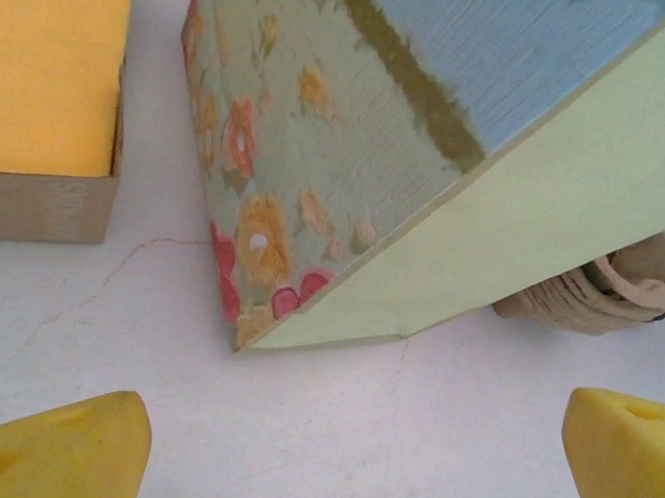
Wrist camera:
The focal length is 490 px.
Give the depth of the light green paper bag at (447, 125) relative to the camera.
Roughly 12.9 centimetres.
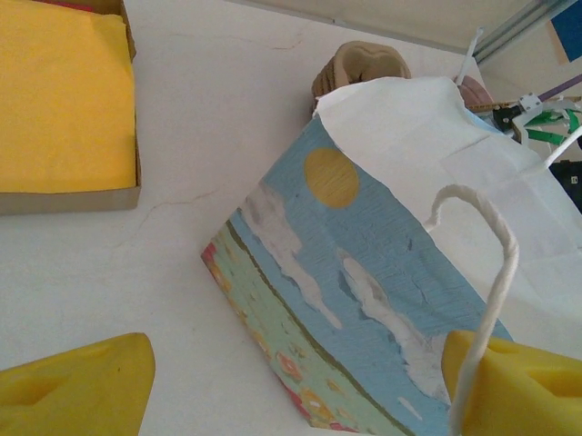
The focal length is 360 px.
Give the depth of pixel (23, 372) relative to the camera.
Roughly 7.1 centimetres.
